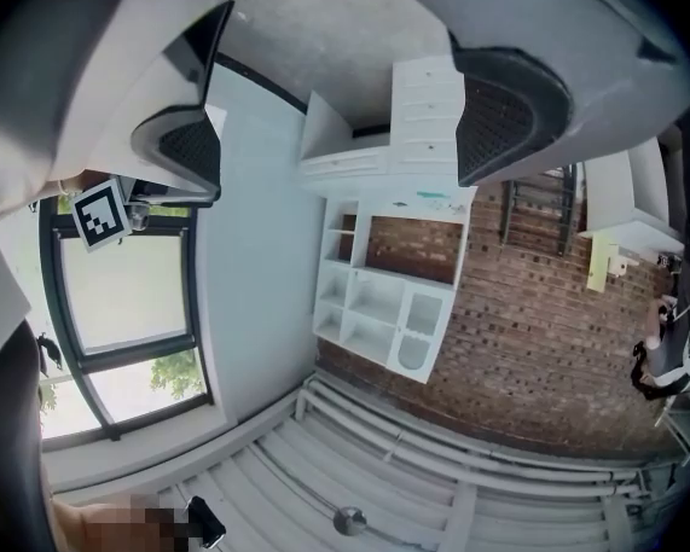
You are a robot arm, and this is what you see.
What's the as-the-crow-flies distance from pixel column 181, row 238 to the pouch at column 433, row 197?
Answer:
1.544 m.
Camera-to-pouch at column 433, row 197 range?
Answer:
0.885 m.
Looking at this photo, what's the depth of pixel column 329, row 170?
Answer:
0.946 m.
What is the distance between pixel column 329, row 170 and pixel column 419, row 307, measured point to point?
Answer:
0.993 m.
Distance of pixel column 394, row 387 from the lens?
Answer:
1.567 m.
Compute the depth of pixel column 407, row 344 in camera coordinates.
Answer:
1.189 m.
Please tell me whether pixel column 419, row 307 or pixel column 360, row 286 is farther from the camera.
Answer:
Pixel column 360, row 286.
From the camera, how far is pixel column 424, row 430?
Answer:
1.270 m.
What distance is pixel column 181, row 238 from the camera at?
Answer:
0.931 m.
